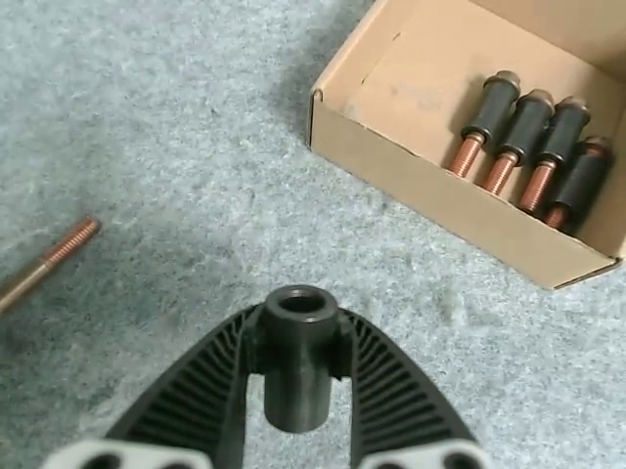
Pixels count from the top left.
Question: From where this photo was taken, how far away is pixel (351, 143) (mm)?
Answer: About 211mm.

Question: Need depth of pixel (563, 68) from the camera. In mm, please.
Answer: About 272mm.

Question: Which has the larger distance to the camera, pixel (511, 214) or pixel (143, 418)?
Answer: Pixel (511, 214).

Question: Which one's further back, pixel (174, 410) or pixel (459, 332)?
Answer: Pixel (459, 332).

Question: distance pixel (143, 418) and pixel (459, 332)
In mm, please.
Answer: About 167mm.

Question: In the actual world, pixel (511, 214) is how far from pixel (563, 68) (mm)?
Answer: About 143mm.

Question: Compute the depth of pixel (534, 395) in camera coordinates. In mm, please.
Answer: About 208mm.

